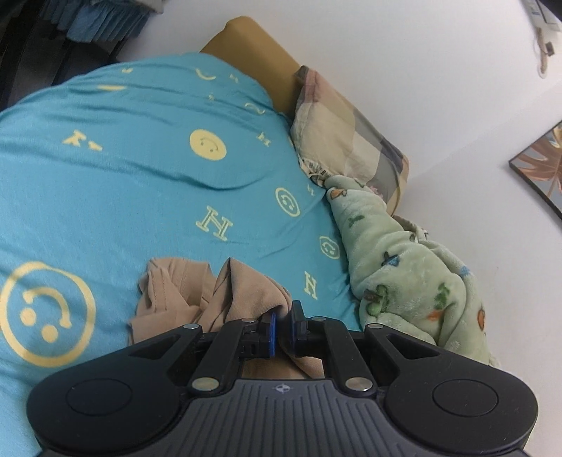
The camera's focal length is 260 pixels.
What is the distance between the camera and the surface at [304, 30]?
78.0 cm
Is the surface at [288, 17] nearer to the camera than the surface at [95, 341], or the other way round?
the surface at [95, 341]
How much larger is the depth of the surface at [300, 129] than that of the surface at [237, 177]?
35.9 cm
